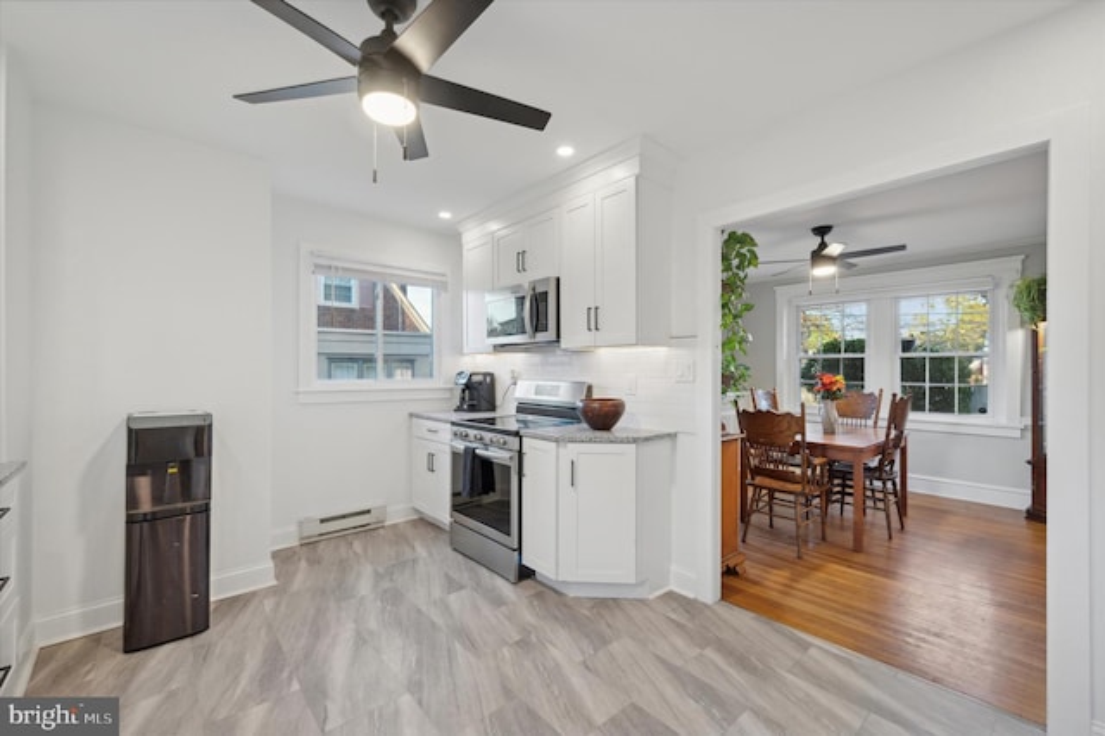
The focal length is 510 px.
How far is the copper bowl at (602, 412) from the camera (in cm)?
303.5
